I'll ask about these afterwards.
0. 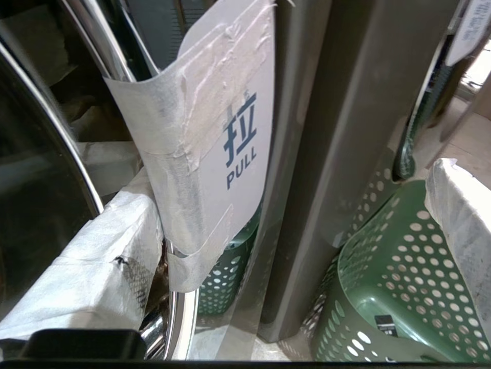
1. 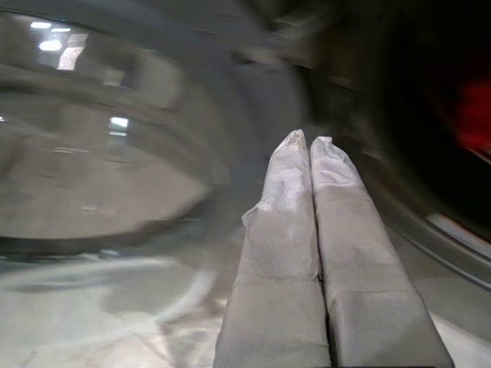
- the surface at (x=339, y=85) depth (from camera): 453 millimetres
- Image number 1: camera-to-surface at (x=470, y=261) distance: 566 millimetres
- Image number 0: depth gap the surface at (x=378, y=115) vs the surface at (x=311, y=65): 66 millimetres
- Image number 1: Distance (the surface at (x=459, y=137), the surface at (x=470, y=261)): 166 millimetres
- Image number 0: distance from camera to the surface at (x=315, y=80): 225 millimetres
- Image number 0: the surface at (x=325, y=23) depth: 196 millimetres
